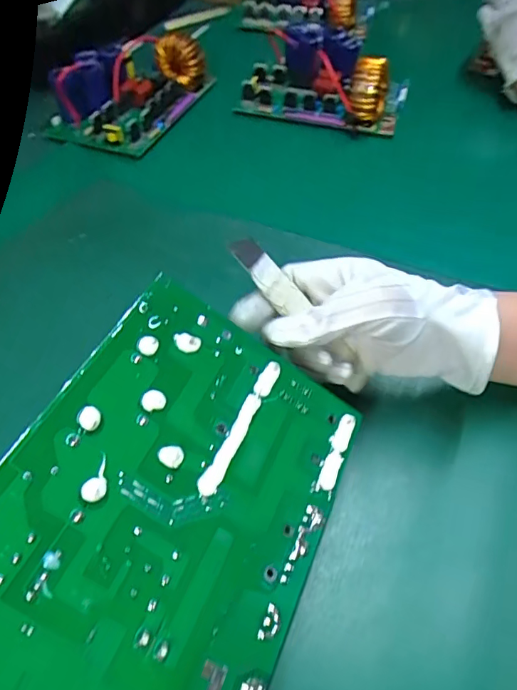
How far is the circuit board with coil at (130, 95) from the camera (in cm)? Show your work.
Edge pixels: (51, 81), (215, 81)
Physical size ≈ 19.7 cm
Size in the image = 215 - 51 = 164 px
Focal length ≈ 500 px
Distance = focal length · physical size / size in the image = 500 · 19.7 / 164 = 60.1 cm
